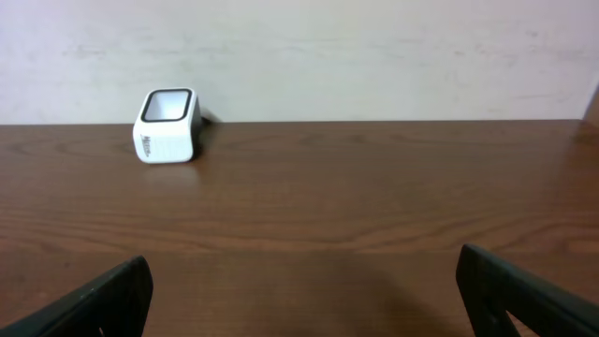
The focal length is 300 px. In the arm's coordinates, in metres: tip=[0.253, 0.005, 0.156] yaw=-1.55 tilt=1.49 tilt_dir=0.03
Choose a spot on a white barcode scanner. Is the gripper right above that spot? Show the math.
White barcode scanner: pixel (167, 126)
Going straight down, the gripper lands: below the picture
Gap right in the picture ≈ -0.202 m
Gap up in the picture ≈ 0.360 m
Picture right, in the arm's axes = (cos(yaw), sin(yaw)) = (cos(-1.55), sin(-1.55)) = (0.021, -1.000)
Picture up, in the arm's axes = (-sin(yaw), cos(yaw)) = (1.000, 0.021)
Move = gap right * picture right + gap up * picture up = -0.202 * (0.021, -1.000) + 0.360 * (1.000, 0.021) = (0.356, 0.210) m
Goal = tip + move = (0.253, 0.005) + (0.356, 0.210) = (0.609, 0.215) m
Length of the move = sqrt(0.356^2 + 0.210^2) = 0.413 m
Lined up (within 0.02 m)? 0.413 >= 0.02, so no
